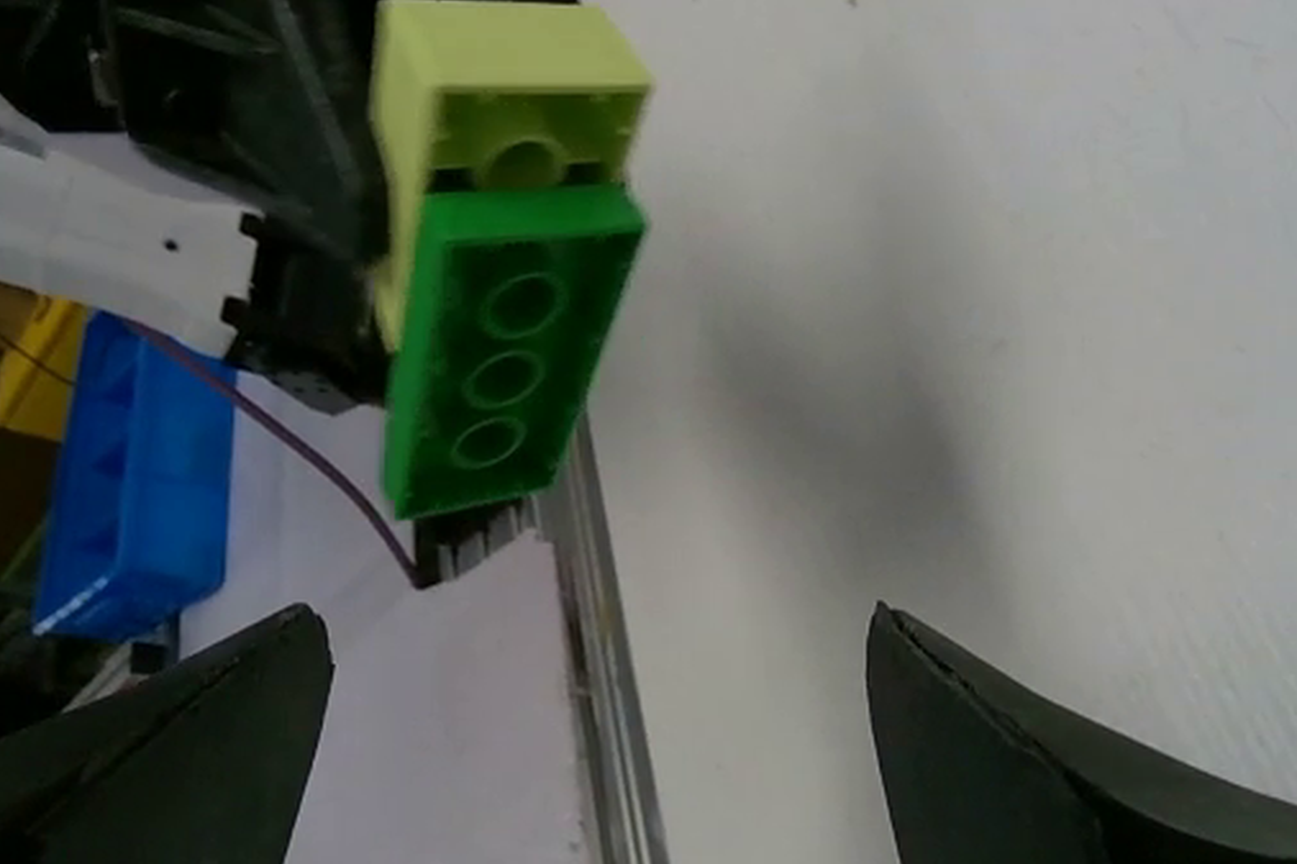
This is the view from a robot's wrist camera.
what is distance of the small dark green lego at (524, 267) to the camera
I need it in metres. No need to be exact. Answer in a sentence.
The estimated depth of the small dark green lego at (524, 267) from the camera is 0.13 meters.
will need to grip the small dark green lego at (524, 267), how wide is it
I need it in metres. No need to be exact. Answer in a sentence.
Width-wise, the small dark green lego at (524, 267) comes in at 0.03 meters.
